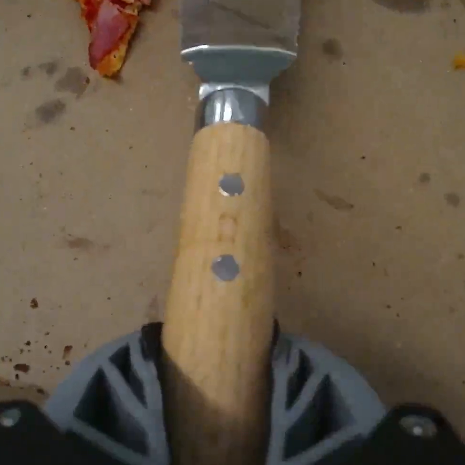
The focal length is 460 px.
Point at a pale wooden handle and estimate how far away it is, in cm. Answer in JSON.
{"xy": [220, 320], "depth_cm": 10.0}
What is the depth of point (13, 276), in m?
0.175
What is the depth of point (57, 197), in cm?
18.7
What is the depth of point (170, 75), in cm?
20.8
